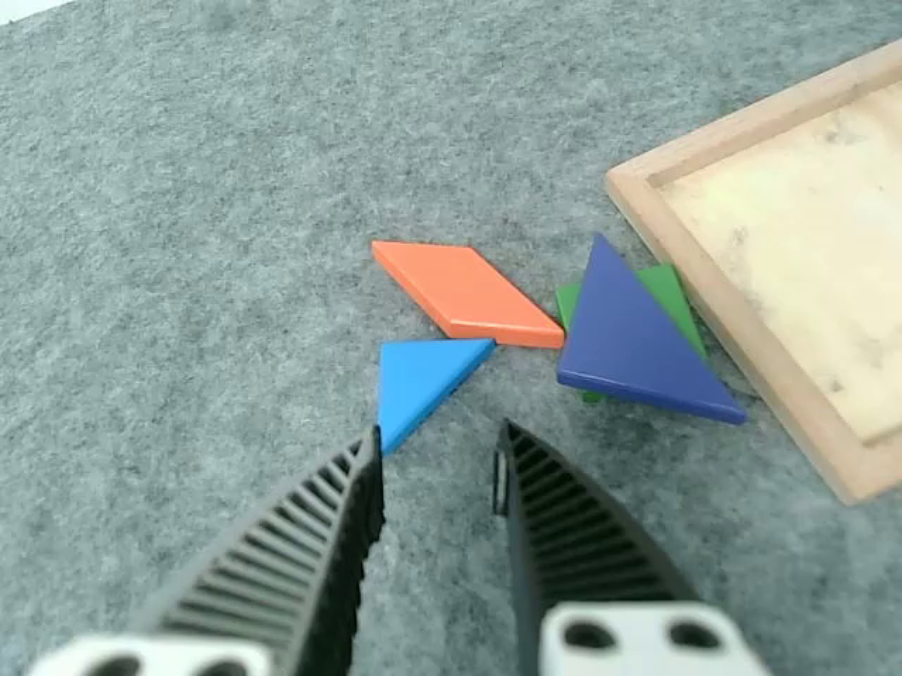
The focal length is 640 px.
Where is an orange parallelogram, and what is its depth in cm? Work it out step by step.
Pixel: (465, 292)
Edges: (438, 326), (492, 266)
Size in the image = √((492 − 438)² + (326 − 266)²) = 81 px
Real size ≈ 2.5 cm
Depth = focal length × real size / size in the image = 640 × 2.5 / 81 = 19.8 cm
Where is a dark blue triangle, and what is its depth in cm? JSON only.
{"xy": [634, 345], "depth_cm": 16.3}
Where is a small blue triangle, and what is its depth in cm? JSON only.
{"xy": [420, 383], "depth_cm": 17.8}
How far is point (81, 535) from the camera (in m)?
0.17
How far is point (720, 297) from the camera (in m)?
0.18
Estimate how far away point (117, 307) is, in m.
0.20
